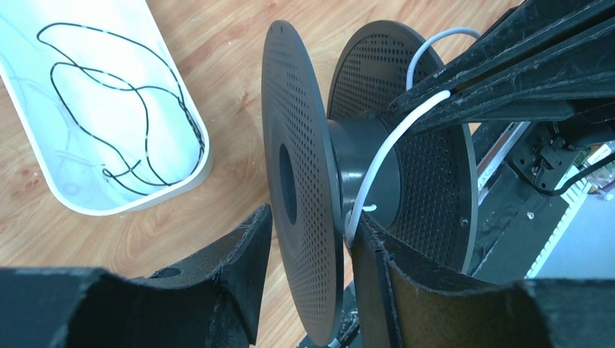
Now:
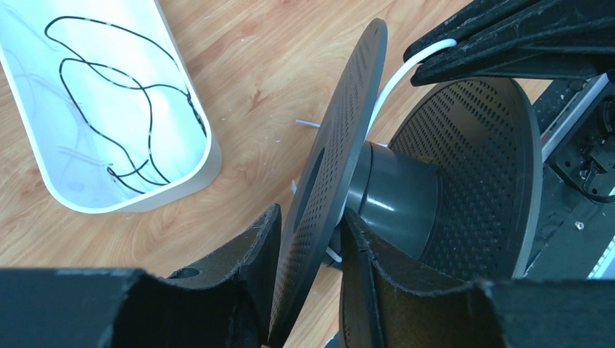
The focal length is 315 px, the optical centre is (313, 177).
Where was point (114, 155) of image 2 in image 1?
[106, 156]
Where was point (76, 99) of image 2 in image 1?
[66, 100]
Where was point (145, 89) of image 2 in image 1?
[138, 92]
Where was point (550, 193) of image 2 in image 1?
[507, 187]
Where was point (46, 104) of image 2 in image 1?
[41, 109]
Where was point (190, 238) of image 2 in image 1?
[184, 234]
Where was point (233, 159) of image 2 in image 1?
[223, 159]
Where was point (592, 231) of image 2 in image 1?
[540, 220]
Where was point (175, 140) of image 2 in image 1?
[167, 140]
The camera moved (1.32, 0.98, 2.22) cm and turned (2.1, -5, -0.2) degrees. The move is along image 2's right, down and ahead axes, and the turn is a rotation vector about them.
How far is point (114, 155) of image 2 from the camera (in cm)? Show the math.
Match in image 1: (106, 156)
Lens distortion: small
Corrected for the turn = (106, 156) rotated by (-2.1, 5, 0.2) degrees = (144, 168)
Disparity in x = 144 − 114 = 30 px
Pixels from centre = 144 − 313 = -169 px
Depth = (focal length × move right − pixels from centre × move ahead) ÷ disparity = (315 × 1.32 − (-169) × 2.22) ÷ 30 = (415.8 − (-375.18)) ÷ 30 = 790.98 ÷ 30 = 26.4 cm
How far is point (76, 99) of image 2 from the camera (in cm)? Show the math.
Match in image 1: (66, 100)
Lens distortion: small
Corrected for the turn = (66, 100) rotated by (-2.1, 5, 0.2) degrees = (110, 116)
Disparity in x = 110 − 76 = 34 px
Pixels from centre = 110 − 313 = -203 px
Depth = (focal length × move right − pixels from centre × move ahead) ÷ disparity = (315 × 1.32 − (-203) × 2.22) ÷ 34 = (415.8 − (-450.66)) ÷ 34 = 866.46 ÷ 34 = 25.5 cm
